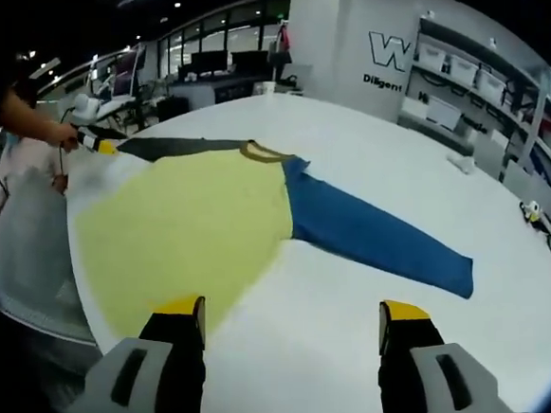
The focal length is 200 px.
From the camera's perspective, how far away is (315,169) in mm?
396

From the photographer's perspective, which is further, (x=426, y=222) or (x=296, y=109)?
(x=296, y=109)

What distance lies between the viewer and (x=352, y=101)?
7.356ft

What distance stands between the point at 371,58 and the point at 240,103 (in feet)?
6.92

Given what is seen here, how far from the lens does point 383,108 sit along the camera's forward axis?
203.6cm

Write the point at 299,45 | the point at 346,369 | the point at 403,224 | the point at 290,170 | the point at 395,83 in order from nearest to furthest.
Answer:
the point at 346,369
the point at 403,224
the point at 290,170
the point at 395,83
the point at 299,45

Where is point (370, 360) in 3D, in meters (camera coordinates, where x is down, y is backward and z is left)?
(0.152, -0.137, -0.090)

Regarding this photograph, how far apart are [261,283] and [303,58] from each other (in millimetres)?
2734

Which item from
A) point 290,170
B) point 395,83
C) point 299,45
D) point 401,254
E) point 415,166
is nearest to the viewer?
point 401,254

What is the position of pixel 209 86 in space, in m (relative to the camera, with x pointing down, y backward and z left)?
(-1.358, -1.902, 0.774)

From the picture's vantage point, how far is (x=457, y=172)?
481mm

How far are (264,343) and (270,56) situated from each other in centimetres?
289.9

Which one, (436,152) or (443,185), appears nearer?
(443,185)

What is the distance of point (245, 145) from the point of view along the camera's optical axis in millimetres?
456

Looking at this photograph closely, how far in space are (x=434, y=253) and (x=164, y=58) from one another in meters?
7.26

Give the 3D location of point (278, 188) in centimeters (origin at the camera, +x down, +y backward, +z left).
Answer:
(-3.1, -33.2, -0.5)

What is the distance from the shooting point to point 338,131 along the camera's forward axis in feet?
1.95

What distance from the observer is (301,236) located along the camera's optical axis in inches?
10.09

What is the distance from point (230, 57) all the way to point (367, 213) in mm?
4219

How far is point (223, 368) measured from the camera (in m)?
0.14

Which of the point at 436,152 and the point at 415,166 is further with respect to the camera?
the point at 436,152

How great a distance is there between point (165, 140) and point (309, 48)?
94.84 inches

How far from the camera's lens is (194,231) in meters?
0.26
